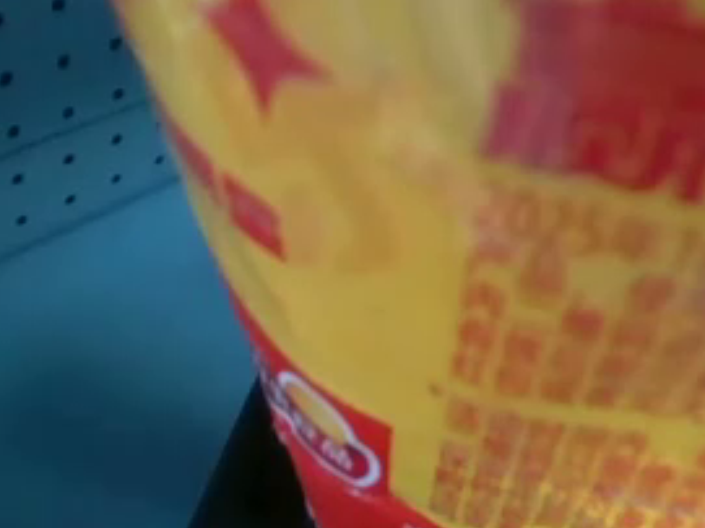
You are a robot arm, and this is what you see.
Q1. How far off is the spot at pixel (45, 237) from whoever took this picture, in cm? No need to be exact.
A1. It's about 40 centimeters away.

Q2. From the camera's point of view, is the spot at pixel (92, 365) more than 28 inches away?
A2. no

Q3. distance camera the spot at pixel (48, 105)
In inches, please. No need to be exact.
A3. Roughly 14 inches.

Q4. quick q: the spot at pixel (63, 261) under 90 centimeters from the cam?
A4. yes

